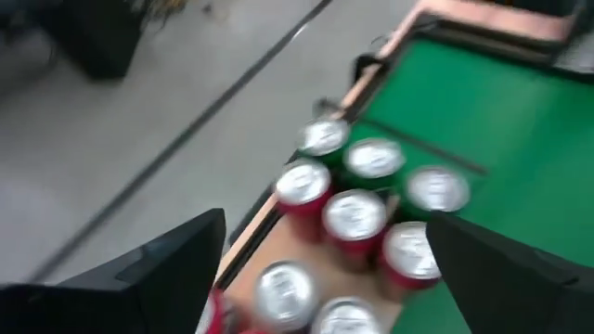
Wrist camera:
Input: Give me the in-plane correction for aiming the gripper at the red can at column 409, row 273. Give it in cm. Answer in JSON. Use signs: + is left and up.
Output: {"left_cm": -8.6, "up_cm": -11.9}
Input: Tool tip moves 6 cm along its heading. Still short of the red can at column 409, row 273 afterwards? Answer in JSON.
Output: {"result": true}
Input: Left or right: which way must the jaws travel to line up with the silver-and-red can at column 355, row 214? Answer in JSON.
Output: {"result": "right"}
